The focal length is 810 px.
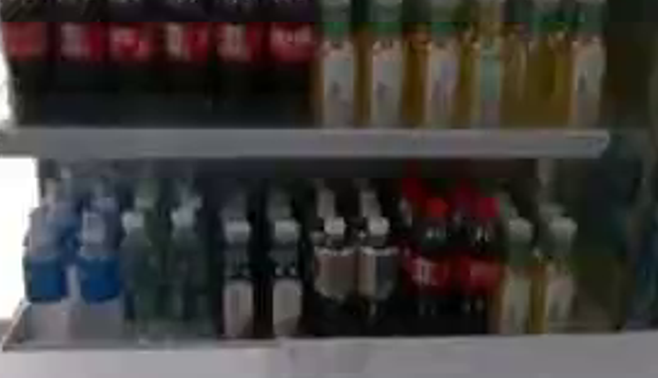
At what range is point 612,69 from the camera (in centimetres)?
120.6

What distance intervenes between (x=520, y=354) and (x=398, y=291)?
32.58 inches

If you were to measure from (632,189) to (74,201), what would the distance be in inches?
34.31

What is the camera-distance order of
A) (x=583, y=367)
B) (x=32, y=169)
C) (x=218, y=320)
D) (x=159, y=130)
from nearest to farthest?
1. (x=583, y=367)
2. (x=159, y=130)
3. (x=218, y=320)
4. (x=32, y=169)

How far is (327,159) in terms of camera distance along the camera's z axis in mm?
1409

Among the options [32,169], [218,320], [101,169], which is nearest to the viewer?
[218,320]

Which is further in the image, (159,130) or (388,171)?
(388,171)

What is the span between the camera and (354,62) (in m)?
1.157

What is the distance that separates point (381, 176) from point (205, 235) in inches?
13.41

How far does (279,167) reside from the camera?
141.5 cm

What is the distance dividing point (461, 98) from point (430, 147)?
0.087 metres

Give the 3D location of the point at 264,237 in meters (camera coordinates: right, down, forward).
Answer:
(-0.101, 0.078, 1.255)

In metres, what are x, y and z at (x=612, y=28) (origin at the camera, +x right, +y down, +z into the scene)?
(0.409, -0.228, 1.200)

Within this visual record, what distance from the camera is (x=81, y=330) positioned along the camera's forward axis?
119.6 cm

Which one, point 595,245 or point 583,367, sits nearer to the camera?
point 583,367

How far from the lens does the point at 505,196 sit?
1.343m

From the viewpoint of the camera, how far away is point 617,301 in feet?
3.951

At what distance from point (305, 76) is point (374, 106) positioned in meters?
0.105

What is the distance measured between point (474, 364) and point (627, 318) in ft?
2.814

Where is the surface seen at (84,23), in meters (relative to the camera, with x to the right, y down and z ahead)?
(-0.328, -0.218, 1.102)

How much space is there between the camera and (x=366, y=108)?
46.41 inches

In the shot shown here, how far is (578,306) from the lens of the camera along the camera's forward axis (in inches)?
50.44
